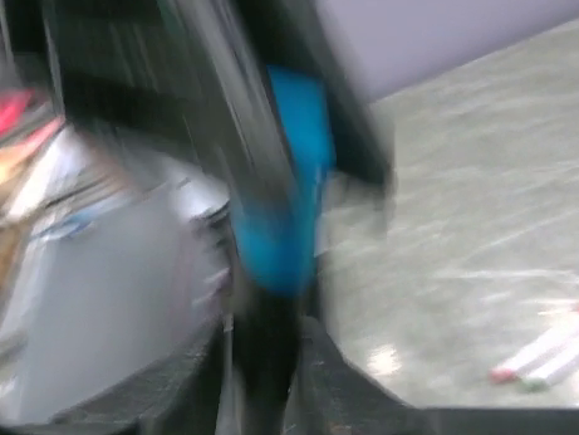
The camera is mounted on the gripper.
Input: How far forward until the jaws are level with the marker near (558, 336)?
(1) 14.3 centimeters
(2) 24.3 centimeters
Output: 1
Input: Would you say the marker near (558, 336) is left or right of the gripper?
(1) right
(2) left
Output: 1
